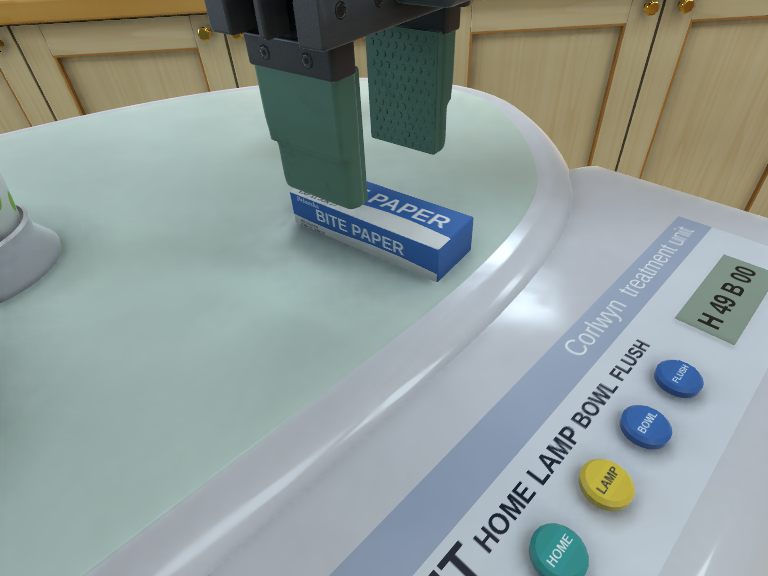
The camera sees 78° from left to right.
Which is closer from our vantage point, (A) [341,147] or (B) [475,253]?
(A) [341,147]

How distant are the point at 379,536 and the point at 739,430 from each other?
0.399 ft

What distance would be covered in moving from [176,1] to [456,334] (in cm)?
85.1

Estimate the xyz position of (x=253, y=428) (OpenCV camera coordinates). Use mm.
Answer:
(-43, 47, 157)

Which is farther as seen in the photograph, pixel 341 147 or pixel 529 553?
pixel 341 147

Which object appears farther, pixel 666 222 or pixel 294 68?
pixel 666 222

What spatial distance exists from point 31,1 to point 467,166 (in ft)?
2.932

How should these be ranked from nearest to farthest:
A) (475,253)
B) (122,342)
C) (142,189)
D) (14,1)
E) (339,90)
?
(339,90) → (122,342) → (475,253) → (142,189) → (14,1)

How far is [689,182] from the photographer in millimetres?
1020

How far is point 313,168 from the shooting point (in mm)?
184

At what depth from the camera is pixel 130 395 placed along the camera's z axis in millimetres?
170

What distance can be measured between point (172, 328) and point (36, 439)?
5.8 centimetres

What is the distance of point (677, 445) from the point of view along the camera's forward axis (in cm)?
15.2

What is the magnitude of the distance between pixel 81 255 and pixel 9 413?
9.7cm

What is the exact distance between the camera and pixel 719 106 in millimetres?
914

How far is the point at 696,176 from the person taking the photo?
1.011m

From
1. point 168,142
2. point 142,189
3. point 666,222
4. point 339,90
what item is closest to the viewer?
point 339,90

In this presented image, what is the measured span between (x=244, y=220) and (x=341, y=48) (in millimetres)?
133

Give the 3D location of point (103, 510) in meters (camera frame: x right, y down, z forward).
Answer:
(-0.082, 0.065, 0.139)

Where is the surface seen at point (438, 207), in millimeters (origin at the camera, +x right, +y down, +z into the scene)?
(26, -38, 222)

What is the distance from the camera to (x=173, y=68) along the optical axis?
878 millimetres

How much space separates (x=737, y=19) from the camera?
81.7 cm

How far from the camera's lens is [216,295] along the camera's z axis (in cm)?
21.0
